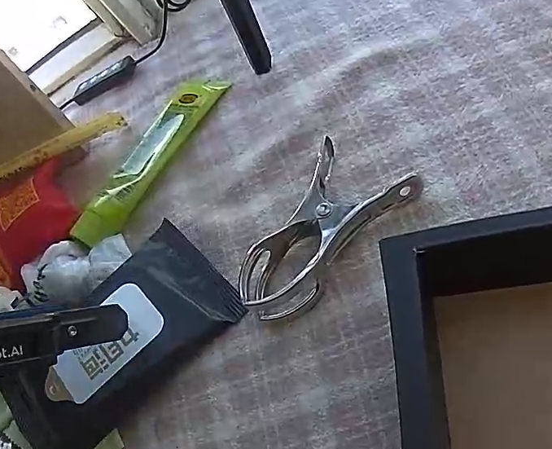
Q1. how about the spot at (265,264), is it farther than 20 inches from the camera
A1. No

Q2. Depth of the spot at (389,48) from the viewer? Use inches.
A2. 12.3

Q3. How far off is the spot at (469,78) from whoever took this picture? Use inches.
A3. 10.9

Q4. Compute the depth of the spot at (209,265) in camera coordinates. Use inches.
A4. 10.8

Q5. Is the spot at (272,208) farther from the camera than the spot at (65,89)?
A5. No

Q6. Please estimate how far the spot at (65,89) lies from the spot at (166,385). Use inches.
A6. 13.5

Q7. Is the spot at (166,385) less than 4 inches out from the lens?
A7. No

